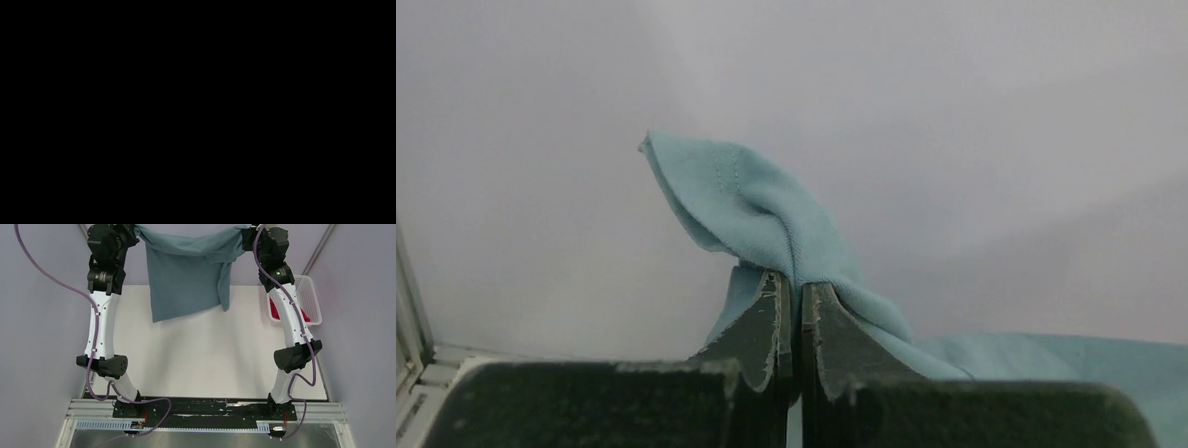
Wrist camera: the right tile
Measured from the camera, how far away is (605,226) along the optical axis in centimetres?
52.5

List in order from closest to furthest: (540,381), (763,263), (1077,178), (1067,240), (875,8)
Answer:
(540,381) < (763,263) < (875,8) < (1077,178) < (1067,240)

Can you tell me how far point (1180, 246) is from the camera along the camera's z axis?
55.5 centimetres

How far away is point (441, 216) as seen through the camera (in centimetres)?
51.3

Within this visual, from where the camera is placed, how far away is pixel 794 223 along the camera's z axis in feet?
0.459

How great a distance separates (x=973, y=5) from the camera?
37.6 centimetres

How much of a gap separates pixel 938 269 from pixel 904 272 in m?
0.041

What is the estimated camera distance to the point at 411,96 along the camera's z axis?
0.423 metres

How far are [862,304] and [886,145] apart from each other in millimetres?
353

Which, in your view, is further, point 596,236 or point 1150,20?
point 596,236

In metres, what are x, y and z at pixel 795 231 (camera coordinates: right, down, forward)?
(0.001, 0.002, 0.139)

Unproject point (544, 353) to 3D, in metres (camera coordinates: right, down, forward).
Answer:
(-0.347, 0.182, 0.673)

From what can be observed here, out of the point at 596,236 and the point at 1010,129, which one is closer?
the point at 1010,129

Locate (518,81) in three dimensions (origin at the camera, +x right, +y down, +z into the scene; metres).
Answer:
(-0.238, -0.124, 0.416)

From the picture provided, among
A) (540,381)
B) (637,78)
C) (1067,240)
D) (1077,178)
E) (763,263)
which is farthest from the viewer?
(1067,240)

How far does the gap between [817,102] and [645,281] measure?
1.013 ft

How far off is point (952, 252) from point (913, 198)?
0.099 metres

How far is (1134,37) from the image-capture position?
39.4cm

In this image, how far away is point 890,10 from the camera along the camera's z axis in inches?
14.91

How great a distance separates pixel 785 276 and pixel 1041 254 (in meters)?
0.525

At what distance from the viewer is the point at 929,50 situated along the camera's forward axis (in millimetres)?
401

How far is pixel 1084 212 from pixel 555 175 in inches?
22.26

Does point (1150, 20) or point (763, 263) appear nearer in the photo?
point (763, 263)
